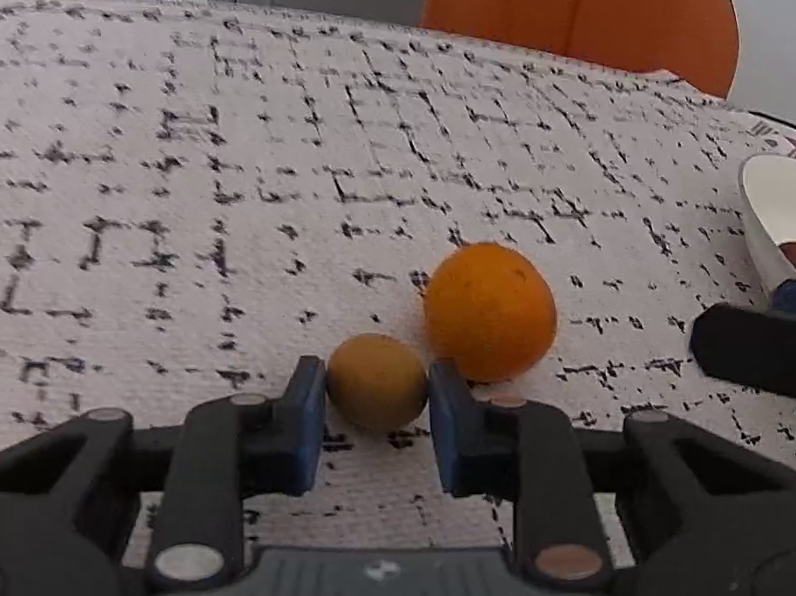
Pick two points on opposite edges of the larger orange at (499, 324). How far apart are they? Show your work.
Actual span ≈ 4.1 cm
Endpoints: (440, 264), (536, 361)
Span in pixels = √((536 − 440)² + (361 − 264)²) = 136 px
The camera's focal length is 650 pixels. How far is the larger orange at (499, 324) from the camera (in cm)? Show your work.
Depth = focal length × actual span / span in pixels = 650 × 4.1 / 136 = 19.6 cm
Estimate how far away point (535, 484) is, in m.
0.076
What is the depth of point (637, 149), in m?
0.360
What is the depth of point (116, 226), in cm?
20.3
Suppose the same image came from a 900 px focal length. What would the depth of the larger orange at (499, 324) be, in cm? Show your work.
Depth = focal length × actual span / span in pixels = 900 × 4.1 / 136 = 27.1 cm
